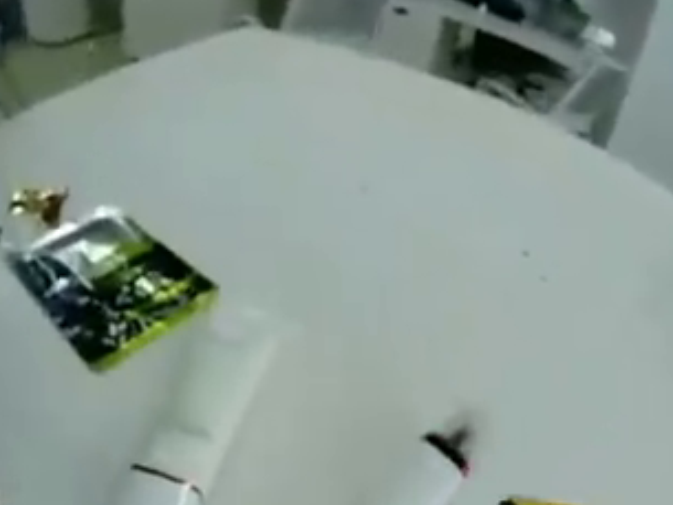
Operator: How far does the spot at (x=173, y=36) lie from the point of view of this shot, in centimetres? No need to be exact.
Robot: 256 cm.
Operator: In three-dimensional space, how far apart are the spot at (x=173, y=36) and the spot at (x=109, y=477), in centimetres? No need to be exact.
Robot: 289 cm.
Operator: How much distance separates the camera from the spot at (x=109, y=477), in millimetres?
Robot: 227 mm.
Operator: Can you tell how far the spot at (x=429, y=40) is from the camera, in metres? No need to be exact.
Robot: 2.13 m.
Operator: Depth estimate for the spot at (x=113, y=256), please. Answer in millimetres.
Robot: 359 mm.
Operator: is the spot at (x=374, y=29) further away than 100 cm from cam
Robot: Yes.
